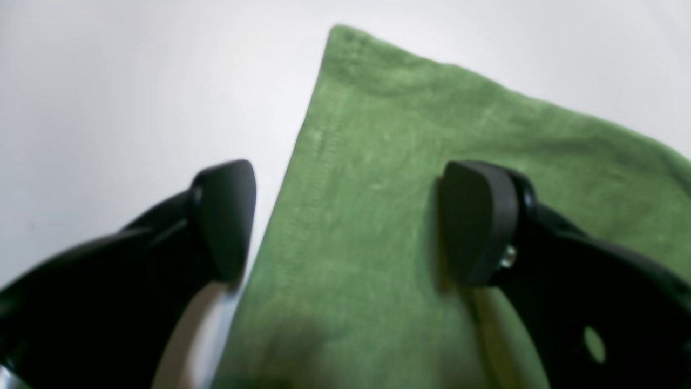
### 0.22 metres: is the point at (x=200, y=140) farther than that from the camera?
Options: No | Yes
No

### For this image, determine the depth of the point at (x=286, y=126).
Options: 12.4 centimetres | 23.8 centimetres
12.4 centimetres

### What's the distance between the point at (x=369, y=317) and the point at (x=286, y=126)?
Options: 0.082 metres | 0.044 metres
0.082 metres

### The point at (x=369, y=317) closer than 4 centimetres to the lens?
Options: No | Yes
No

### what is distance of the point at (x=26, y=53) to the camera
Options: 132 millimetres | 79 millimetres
132 millimetres

